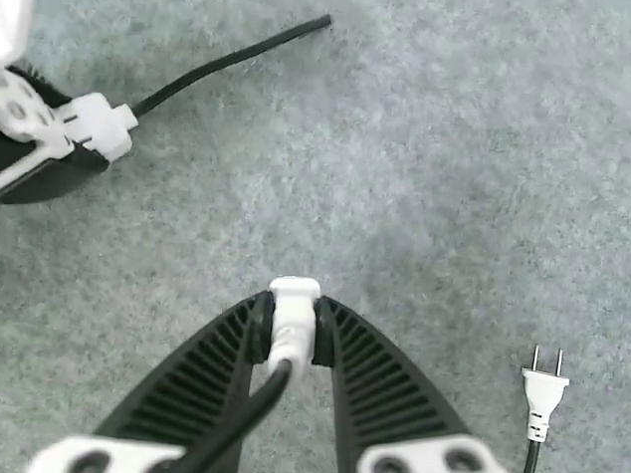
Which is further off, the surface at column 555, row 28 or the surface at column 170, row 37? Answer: the surface at column 555, row 28
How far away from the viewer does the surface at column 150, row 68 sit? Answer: 239 millimetres
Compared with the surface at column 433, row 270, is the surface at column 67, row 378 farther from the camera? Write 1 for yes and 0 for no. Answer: 0
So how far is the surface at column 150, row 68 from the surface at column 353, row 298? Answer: 163 millimetres
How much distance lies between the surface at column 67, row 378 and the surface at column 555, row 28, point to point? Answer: 355 millimetres
